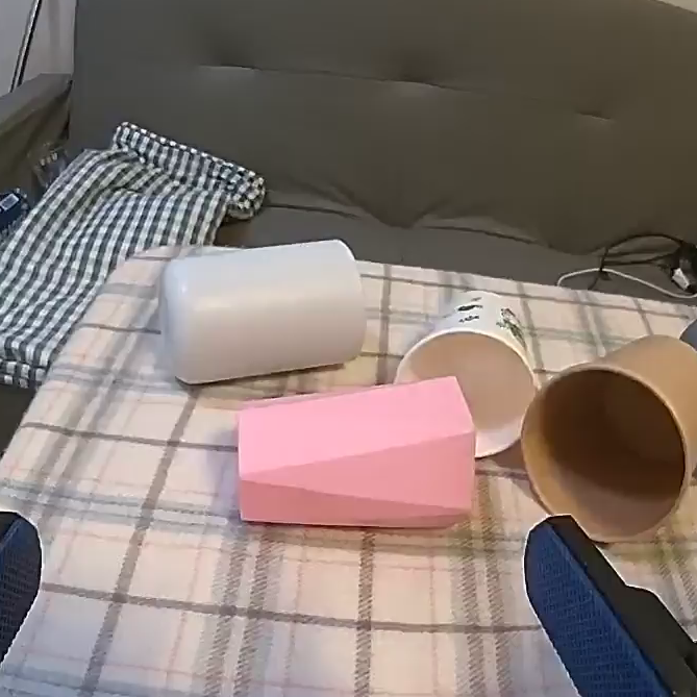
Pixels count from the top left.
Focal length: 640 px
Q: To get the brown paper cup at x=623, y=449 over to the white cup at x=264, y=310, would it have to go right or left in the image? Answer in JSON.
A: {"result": "left"}
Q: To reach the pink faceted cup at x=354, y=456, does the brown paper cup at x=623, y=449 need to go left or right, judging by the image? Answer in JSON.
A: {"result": "left"}
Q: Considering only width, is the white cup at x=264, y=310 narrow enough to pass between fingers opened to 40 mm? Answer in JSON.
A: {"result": false}
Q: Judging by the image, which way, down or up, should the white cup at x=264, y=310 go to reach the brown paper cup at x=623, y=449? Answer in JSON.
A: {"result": "down"}
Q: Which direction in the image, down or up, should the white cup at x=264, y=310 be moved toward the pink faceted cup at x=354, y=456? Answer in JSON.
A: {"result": "down"}
